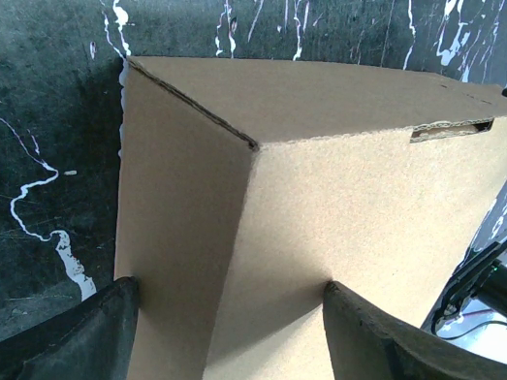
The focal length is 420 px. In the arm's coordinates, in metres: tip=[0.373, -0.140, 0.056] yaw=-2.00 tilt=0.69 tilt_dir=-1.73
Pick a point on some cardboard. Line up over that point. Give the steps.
Cardboard: at (316, 172)
Going straight down, the gripper lands at: (229, 286)
Gap right in the image ≈ 0.008 m
Gap up in the image ≈ 0.057 m
Image right, in the arm's axes = (cos(yaw), sin(yaw)) = (cos(-2.00), sin(-2.00)) = (-0.416, -0.909)
Image up, in the arm's axes = (-sin(yaw), cos(yaw)) = (0.909, -0.416)
Move = gap right * image right + gap up * image up = 0.008 * (-0.416, -0.909) + 0.057 * (0.909, -0.416) = (0.048, -0.031) m
New position = tip + move = (0.373, -0.140) + (0.048, -0.031) = (0.421, -0.171) m
Distance to move = sqrt(0.048^2 + (-0.031)^2) = 0.057 m
Lined up before the move (within 0.02 m)? 0.057 >= 0.02, so no
